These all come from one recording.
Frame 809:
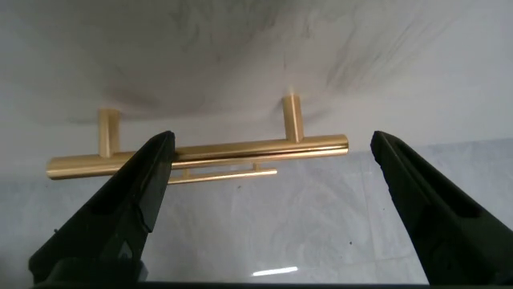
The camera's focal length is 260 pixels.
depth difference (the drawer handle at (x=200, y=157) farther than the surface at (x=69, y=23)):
0.054m
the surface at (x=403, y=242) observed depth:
0.589m
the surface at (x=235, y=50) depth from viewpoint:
0.136m
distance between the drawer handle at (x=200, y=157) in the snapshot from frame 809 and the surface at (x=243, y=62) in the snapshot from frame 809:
0.060m
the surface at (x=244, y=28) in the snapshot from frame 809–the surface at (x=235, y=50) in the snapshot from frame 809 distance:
0.017m
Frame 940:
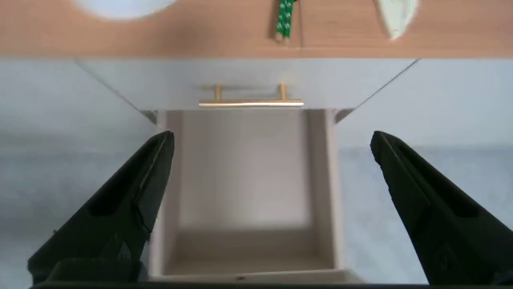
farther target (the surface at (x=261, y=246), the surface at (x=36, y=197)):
the surface at (x=36, y=197)
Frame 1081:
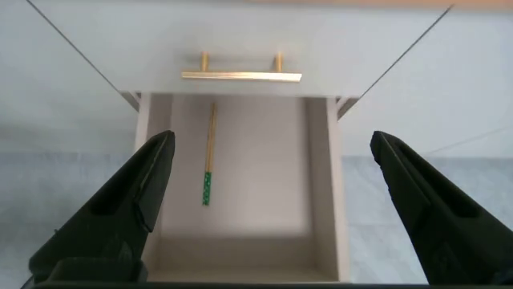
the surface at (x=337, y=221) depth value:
0.449m
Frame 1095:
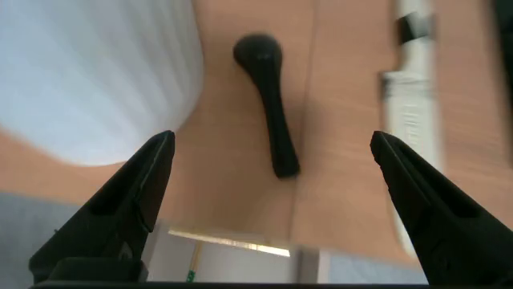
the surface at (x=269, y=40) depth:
0.239m
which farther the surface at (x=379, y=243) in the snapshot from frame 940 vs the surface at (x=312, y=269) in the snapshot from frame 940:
the surface at (x=379, y=243) in the snapshot from frame 940
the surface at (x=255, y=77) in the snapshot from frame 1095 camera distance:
0.233m
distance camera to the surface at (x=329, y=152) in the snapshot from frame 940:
0.544m
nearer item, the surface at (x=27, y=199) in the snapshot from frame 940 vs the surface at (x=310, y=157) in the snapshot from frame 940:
the surface at (x=310, y=157) in the snapshot from frame 940
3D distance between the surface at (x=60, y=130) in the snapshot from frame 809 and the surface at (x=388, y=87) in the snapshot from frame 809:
0.256m
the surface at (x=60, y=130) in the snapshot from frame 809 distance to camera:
0.206m
